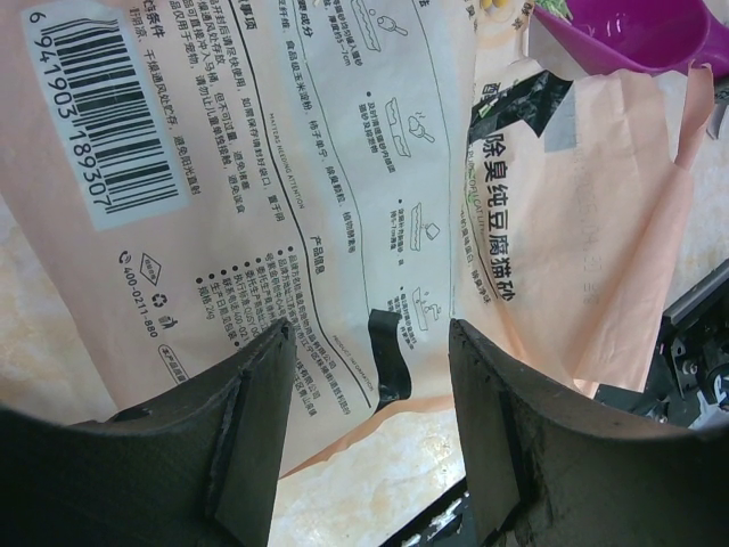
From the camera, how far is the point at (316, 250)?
Its depth is about 17.4 centimetres.
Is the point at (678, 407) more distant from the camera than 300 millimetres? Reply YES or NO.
YES.
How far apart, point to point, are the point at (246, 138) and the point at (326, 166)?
The distance is about 3.1 centimetres.
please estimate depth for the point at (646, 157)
Roughly 22.0 centimetres from the viewpoint.
